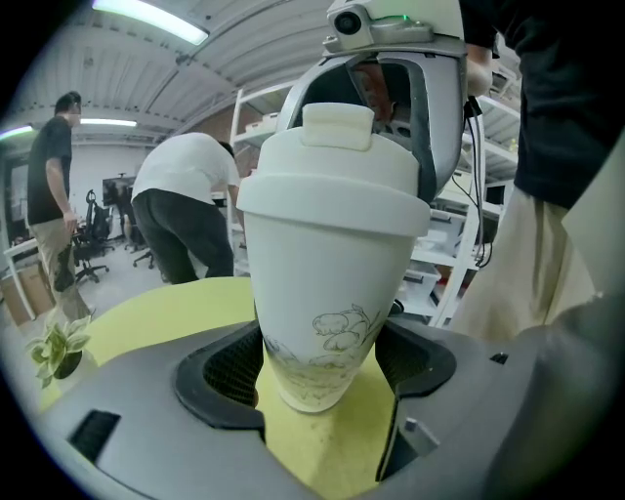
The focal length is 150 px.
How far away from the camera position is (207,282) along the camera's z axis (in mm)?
286

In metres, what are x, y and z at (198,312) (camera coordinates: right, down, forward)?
(-0.202, 0.111, 0.202)

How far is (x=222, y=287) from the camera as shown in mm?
281

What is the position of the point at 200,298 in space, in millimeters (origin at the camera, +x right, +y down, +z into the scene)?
(-226, 98, 237)

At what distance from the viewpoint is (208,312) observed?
21.0 cm

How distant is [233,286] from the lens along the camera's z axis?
0.290 m

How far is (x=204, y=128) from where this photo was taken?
196.8 cm

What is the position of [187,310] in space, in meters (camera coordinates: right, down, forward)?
(-0.227, 0.109, 0.201)

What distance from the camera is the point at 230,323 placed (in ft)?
0.655

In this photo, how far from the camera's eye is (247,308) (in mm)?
240

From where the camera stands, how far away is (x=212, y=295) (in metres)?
0.253

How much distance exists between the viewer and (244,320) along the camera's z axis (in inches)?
8.33
